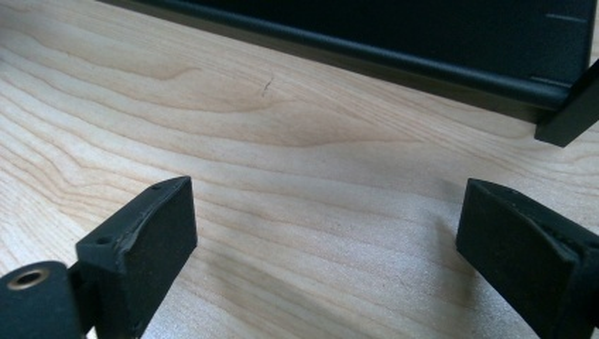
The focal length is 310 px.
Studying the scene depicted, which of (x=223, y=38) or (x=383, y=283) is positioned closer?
(x=383, y=283)

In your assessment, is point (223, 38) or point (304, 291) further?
point (223, 38)

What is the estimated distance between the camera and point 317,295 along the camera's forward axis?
0.086 metres

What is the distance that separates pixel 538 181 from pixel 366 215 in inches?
2.01

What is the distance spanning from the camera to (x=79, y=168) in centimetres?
11.5

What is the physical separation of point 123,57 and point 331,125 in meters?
0.106

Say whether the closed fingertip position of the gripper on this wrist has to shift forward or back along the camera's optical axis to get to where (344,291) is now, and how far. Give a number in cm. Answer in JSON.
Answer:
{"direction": "back", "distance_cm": 2.7}

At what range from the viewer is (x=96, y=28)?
0.157 meters

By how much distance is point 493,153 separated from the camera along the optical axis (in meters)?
0.097

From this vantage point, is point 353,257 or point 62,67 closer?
point 353,257

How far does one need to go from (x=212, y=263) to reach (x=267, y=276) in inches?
0.69

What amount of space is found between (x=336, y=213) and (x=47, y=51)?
0.165 metres

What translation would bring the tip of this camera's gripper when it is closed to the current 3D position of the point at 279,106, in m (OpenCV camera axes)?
(-0.017, -0.033, 0.008)

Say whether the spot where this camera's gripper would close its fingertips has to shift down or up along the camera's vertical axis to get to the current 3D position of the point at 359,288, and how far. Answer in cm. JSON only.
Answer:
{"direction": "down", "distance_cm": 2.5}

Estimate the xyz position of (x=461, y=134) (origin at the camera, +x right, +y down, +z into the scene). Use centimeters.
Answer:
(5.5, -1.2, 10.3)

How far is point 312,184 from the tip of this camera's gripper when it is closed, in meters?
0.012

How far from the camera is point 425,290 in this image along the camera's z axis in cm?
8.2

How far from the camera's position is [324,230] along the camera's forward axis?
0.306 feet

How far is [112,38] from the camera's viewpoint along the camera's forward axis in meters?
0.152

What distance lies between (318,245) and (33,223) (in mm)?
100

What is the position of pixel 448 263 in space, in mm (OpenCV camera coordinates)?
(42, 26, 85)

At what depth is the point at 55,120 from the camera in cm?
12.9

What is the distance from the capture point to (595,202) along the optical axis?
0.274ft

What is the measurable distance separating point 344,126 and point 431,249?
5.1cm

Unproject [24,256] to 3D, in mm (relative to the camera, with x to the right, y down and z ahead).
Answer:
(-91, 28, 101)
